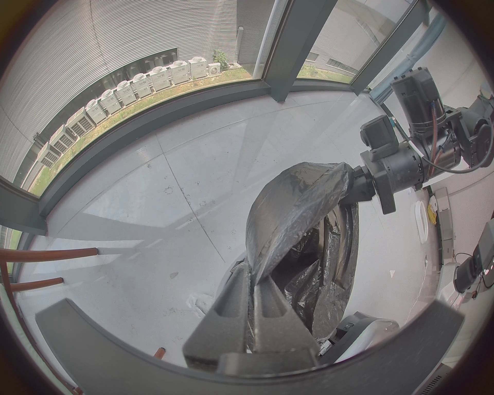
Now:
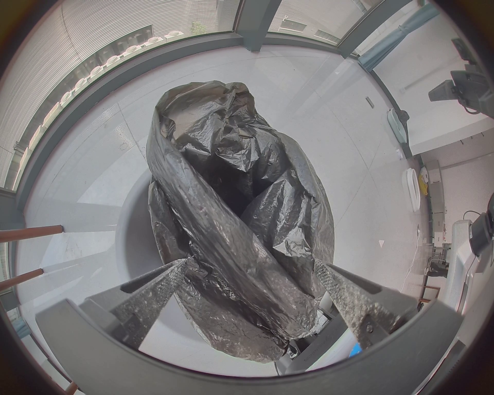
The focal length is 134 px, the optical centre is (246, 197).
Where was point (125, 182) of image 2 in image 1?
[171, 225]
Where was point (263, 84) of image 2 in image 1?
[288, 138]
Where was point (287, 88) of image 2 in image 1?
[309, 141]
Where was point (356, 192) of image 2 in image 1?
[364, 235]
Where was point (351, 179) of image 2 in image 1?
[359, 224]
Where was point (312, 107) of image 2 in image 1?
[329, 159]
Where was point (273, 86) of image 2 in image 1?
[297, 140]
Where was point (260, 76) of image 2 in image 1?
[286, 130]
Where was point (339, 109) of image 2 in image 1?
[352, 156]
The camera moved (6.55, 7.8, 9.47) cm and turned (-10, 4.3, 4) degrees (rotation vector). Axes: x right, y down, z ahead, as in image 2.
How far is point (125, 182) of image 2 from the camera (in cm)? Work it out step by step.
Same point in image 1: (171, 225)
Lens distortion: too large to triangulate
Estimated depth ≈ 28.7 cm
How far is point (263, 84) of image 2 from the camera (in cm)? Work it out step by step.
Same point in image 1: (288, 138)
Lens distortion: too large to triangulate
Estimated depth ≈ 44.3 cm
